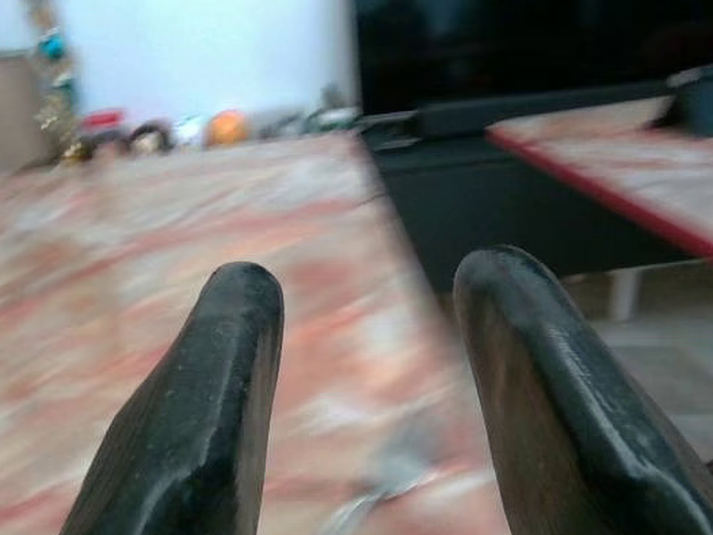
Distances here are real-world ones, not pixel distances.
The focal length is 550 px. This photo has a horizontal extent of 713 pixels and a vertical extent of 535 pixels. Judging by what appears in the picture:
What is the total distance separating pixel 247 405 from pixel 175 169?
81.6 centimetres

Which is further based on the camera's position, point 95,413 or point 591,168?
point 591,168

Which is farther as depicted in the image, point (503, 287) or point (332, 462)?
point (332, 462)

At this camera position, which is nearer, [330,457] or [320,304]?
[330,457]

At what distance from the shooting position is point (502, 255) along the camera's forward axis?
96mm

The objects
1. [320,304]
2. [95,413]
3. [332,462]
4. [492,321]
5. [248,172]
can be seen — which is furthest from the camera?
[248,172]

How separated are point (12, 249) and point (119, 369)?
0.322m

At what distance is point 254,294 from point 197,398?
2.8cm

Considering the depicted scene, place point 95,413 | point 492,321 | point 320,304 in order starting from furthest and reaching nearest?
point 320,304 > point 95,413 > point 492,321

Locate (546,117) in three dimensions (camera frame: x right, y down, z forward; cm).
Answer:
(28.7, -22.7, 82.8)

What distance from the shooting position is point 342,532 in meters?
0.225

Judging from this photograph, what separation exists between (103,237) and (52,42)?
1036 mm

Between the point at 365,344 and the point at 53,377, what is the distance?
204 mm

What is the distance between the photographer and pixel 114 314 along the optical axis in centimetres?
41.2

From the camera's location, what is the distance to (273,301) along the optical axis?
91mm

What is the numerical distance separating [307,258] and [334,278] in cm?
4.8

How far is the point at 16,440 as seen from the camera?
0.295 m

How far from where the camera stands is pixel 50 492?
10.24 inches

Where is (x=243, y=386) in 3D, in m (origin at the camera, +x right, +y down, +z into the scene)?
(-0.013, 0.014, 0.064)

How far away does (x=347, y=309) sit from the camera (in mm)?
380

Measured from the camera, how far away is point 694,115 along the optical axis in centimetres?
62.8

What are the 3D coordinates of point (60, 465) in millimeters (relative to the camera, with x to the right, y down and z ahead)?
(-154, 103, 276)

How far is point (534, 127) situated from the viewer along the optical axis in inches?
31.07
